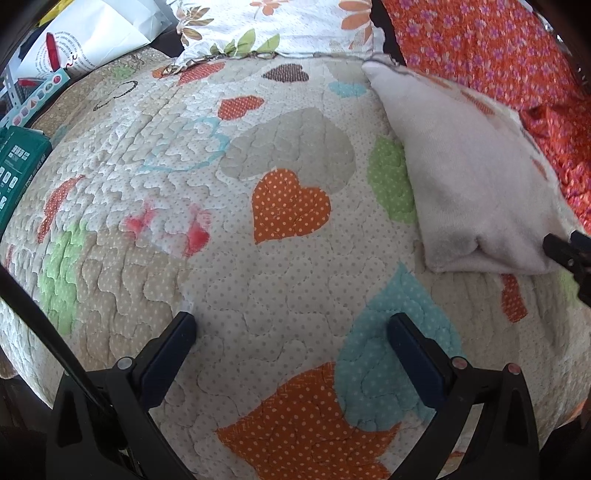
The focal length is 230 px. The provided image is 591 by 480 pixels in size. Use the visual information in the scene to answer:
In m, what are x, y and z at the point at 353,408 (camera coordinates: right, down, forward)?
(0.030, 0.080, 0.089)

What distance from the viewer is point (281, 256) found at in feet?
0.42

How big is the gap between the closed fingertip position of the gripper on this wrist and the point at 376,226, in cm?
7.3

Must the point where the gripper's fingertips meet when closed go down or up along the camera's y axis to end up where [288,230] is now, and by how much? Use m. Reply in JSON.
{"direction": "up", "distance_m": 0.045}

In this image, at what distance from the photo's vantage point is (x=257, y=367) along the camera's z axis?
0.10 m

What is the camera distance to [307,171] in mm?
163

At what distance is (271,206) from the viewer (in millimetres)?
146

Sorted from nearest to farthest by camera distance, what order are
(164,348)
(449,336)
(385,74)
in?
(164,348) → (449,336) → (385,74)

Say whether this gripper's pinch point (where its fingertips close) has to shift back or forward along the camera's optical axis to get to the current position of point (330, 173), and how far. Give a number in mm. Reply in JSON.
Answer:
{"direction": "forward", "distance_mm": 31}

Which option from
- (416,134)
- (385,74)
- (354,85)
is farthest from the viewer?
(354,85)

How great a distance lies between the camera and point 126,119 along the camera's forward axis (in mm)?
217

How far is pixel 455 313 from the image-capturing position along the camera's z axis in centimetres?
10.7

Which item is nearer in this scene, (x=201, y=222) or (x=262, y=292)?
(x=262, y=292)

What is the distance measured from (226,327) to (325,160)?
0.460 feet

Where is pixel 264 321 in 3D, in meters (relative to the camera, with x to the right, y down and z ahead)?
(-0.014, 0.038, 0.111)

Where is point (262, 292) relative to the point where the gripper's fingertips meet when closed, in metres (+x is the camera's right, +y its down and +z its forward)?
(-0.016, -0.011, -0.012)

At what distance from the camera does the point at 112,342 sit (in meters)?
0.10

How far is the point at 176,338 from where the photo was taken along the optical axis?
0.08 metres

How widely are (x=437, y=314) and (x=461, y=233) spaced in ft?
0.16

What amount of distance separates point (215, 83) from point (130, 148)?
0.16 metres

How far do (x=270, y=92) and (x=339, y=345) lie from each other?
11.35 inches

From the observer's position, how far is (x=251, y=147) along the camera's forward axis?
18.1 centimetres

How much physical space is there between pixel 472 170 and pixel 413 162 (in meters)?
0.04

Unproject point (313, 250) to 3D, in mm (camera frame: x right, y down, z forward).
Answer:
(12, 1, 130)

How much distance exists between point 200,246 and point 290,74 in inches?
11.61

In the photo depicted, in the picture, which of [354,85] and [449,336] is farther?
[354,85]

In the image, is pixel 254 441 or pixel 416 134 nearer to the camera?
pixel 254 441
